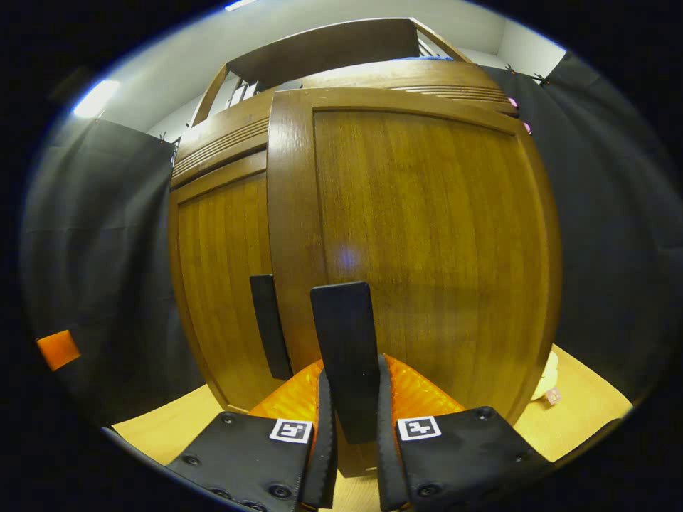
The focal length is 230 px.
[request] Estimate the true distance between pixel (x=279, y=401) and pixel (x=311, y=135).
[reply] approx. 21.0 cm
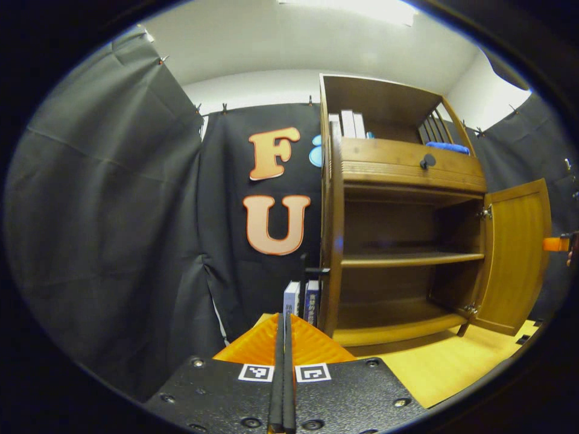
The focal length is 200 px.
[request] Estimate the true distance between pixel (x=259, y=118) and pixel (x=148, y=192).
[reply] approx. 68.2 cm
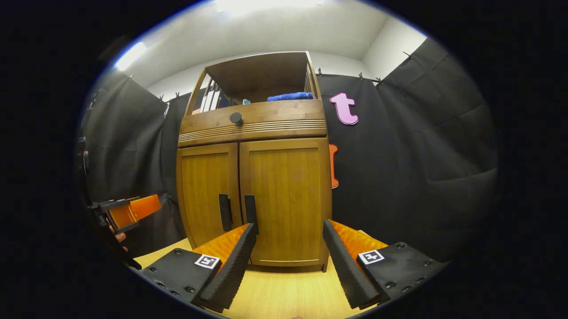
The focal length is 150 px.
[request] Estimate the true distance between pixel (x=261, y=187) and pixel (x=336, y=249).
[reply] approx. 38.4 cm
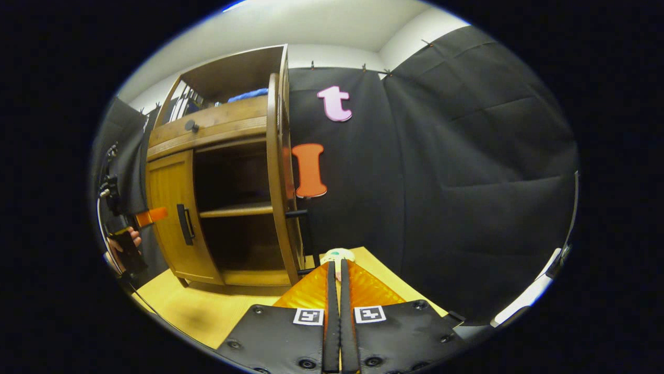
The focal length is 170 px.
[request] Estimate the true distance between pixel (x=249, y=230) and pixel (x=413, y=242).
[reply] approx. 101.8 cm
